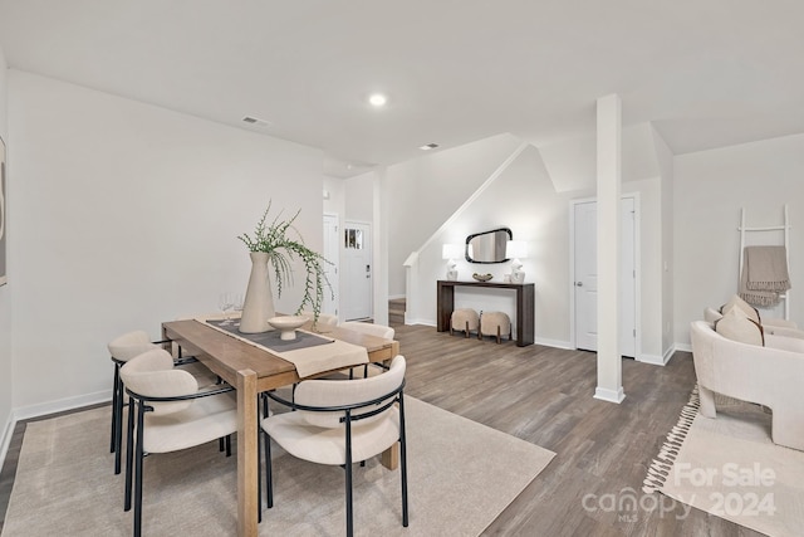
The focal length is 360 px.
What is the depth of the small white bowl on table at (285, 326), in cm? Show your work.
Opposite edges: (267, 321), (309, 319)
Real size ≈ 24.0 cm
Size in pixels = √((309 − 267)² + (321 − 319)²) = 42 px
Distance from the camera = focal length × real size ÷ size in pixels = 360 × 24.0 ÷ 42 = 205.7 cm
